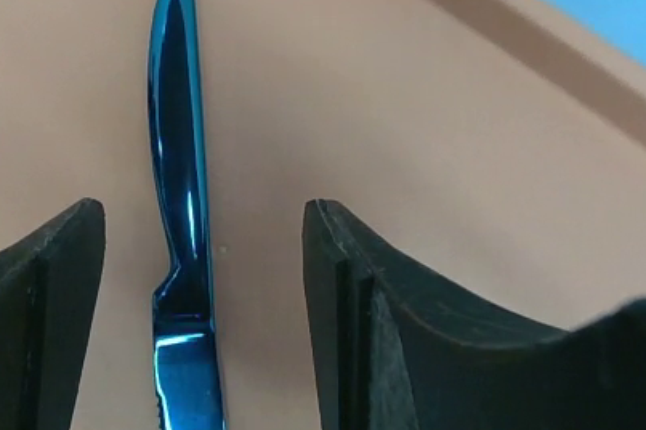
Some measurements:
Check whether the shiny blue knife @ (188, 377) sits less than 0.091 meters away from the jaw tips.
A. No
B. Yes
B
